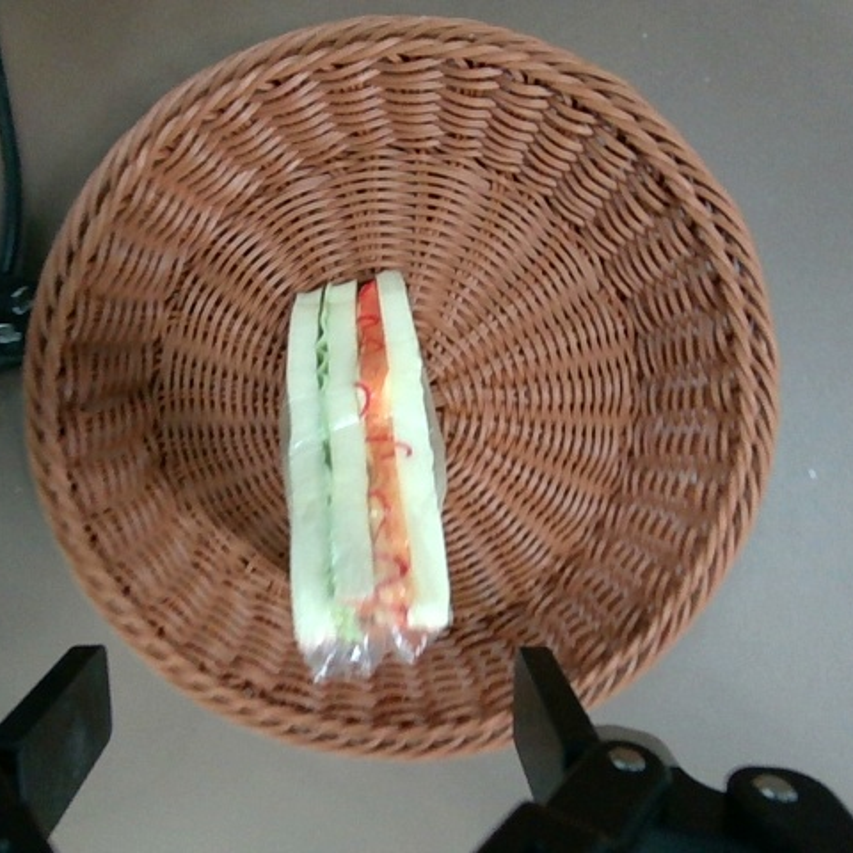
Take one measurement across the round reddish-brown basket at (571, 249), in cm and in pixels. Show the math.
Real size ≈ 28.9 cm
Edges: (27, 387), (775, 387)
Apparent size = 775 - 27 = 748 px
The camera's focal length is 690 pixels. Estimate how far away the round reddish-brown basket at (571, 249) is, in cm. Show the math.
Distance = focal length · real size / apparent size = 690 · 28.9 / 748 = 26.7 cm
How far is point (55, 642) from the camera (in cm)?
34.6
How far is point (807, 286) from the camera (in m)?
0.312
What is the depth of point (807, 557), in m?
0.334
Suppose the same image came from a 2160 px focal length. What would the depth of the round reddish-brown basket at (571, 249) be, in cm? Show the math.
Distance = focal length · real size / apparent size = 2160 · 28.9 / 748 = 83.5 cm
